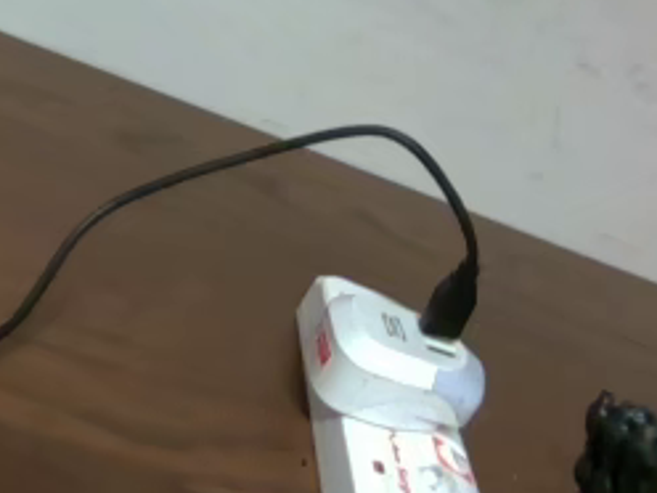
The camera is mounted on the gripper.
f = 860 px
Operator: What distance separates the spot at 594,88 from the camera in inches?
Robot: 25.2 inches
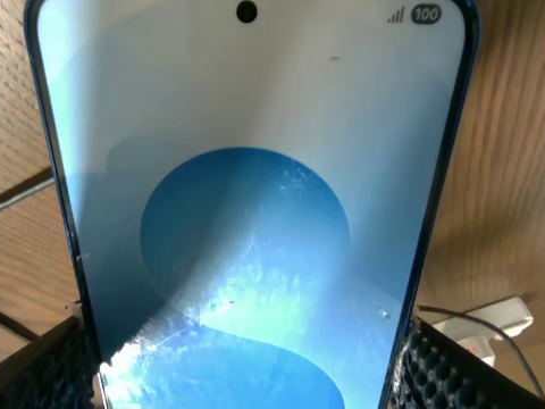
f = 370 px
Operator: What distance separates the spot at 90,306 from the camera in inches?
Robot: 3.2 inches
